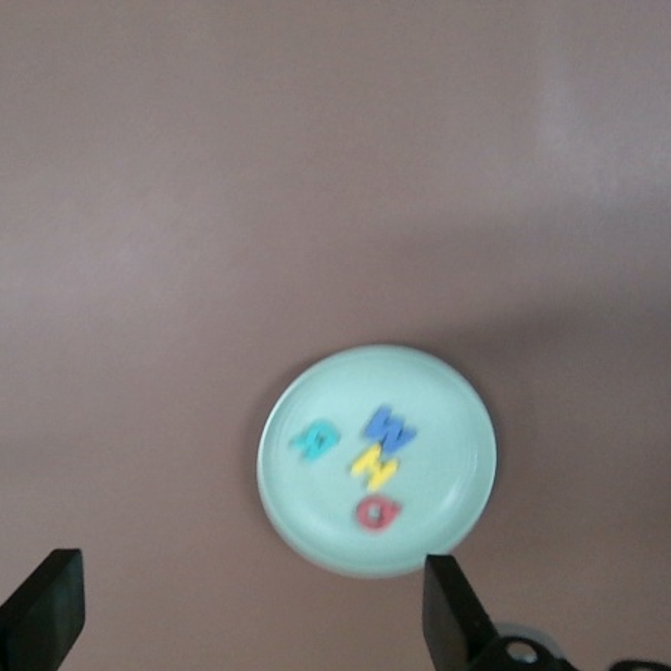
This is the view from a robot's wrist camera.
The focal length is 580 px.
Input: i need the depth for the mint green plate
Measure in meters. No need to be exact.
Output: 0.50 m.
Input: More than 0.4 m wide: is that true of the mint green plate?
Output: No.
